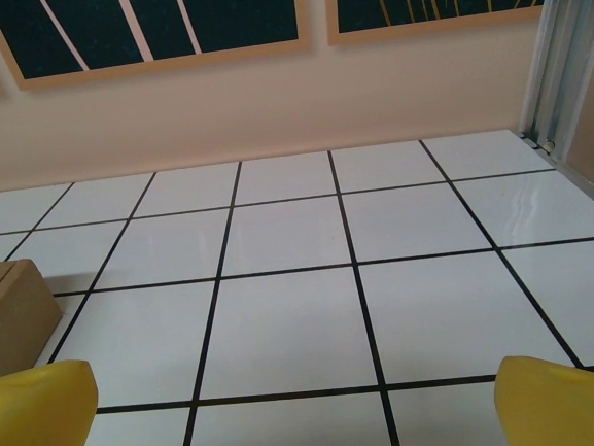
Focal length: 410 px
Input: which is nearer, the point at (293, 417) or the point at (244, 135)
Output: The nearer one is the point at (293, 417).
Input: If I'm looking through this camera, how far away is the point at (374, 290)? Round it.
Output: 27cm or so.
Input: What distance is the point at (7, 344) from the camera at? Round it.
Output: It's about 23cm away.
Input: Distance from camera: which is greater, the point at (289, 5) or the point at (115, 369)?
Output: Probably the point at (289, 5).
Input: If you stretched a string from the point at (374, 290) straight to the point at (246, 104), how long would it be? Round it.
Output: approx 29cm
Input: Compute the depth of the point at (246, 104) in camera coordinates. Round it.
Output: The camera is 46cm from the point at (246, 104).
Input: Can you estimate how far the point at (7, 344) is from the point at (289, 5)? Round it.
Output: It comes to 38cm.
